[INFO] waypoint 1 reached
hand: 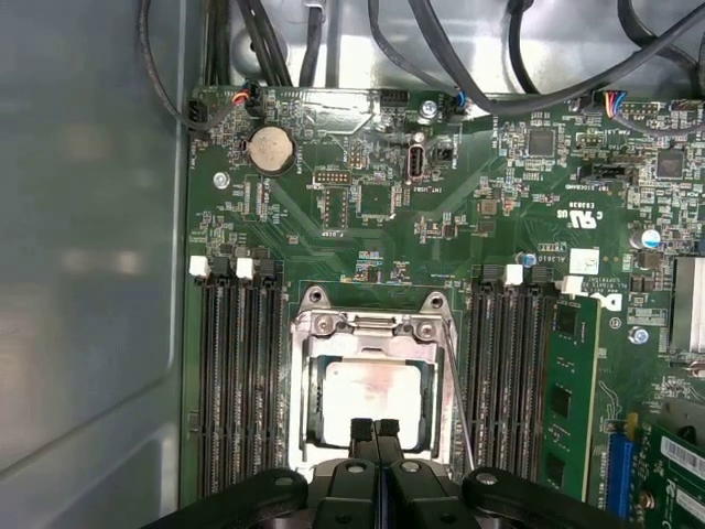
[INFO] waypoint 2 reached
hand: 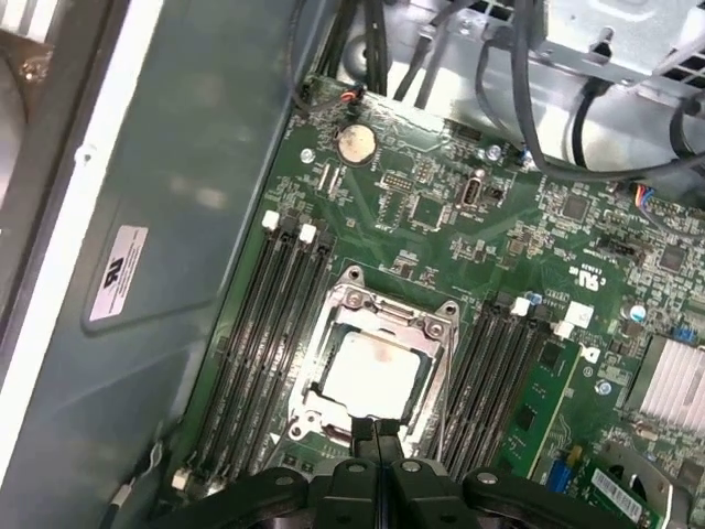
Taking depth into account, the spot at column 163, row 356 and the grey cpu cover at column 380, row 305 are 11 cm apart.
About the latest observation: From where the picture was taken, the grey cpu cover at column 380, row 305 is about 23 cm away.
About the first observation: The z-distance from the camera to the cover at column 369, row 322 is 20 cm.
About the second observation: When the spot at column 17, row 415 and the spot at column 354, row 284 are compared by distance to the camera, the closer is the spot at column 17, row 415.
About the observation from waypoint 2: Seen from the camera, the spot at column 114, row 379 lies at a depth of 16 cm.
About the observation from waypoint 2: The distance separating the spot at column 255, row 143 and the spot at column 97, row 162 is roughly 12 cm.
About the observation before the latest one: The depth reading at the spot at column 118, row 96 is 15 cm.
